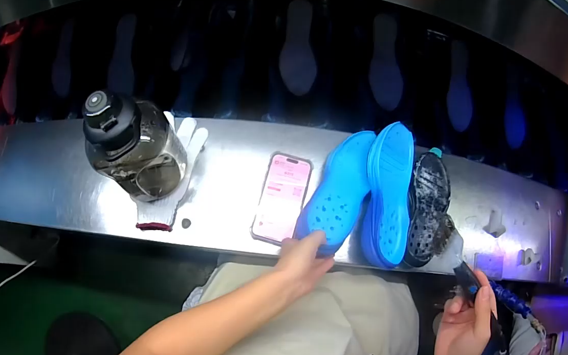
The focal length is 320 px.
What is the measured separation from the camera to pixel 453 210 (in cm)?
55.5

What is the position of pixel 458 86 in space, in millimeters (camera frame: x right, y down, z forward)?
(420, -234, 653)

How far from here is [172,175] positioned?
505 mm

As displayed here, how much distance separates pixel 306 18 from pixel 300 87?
17.0 cm

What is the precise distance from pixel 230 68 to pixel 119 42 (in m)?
0.264

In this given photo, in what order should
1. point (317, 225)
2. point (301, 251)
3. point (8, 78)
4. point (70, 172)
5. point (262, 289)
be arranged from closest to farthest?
point (262, 289), point (301, 251), point (317, 225), point (70, 172), point (8, 78)

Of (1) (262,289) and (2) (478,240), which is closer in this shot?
(1) (262,289)

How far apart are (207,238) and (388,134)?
35.6 cm

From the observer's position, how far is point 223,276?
1.709ft

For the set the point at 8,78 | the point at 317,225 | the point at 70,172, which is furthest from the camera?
the point at 8,78

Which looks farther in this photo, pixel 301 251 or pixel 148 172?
pixel 148 172

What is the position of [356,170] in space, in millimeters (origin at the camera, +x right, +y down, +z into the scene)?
(122, -14, 524)

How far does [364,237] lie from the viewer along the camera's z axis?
0.473 metres

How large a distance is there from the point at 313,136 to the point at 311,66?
7.05 inches

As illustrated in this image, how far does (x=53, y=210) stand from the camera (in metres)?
0.495

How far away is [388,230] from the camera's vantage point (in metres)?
0.488

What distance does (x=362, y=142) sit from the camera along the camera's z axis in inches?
21.67

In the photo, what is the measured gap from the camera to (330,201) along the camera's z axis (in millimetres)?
484

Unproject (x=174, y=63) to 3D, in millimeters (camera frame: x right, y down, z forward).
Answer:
(-221, -253, 619)

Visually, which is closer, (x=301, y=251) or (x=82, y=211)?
(x=301, y=251)

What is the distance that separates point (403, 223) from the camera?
49.6 centimetres

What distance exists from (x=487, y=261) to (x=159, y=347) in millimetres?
601

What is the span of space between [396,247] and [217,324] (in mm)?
313
